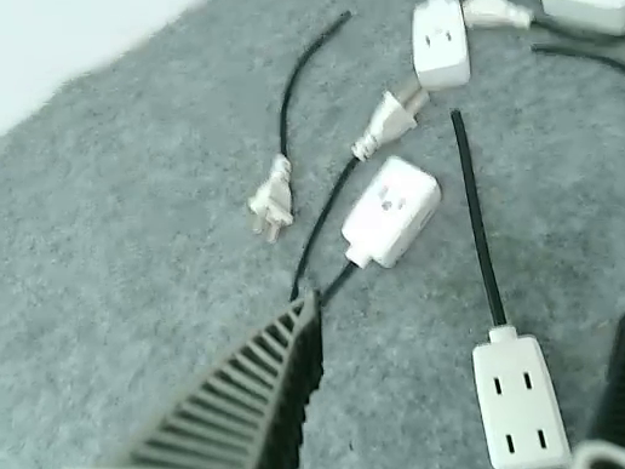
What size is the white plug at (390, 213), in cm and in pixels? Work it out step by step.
Real size ≈ 5.7 cm
Edge pixels: (355, 263), (420, 171)
Size in pixels = sqrt((420 - 355)^2 + (263 - 171)^2) = 113 px
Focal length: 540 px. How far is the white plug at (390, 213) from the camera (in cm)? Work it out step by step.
Depth = focal length * real size / size in pixels = 540 * 5.7 / 113 = 27.2 cm
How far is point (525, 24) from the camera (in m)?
0.314
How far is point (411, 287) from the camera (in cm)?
27.2
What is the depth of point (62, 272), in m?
0.346
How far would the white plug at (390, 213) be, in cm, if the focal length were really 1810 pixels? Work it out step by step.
Depth = focal length * real size / size in pixels = 1810 * 5.7 / 113 = 91.3 cm
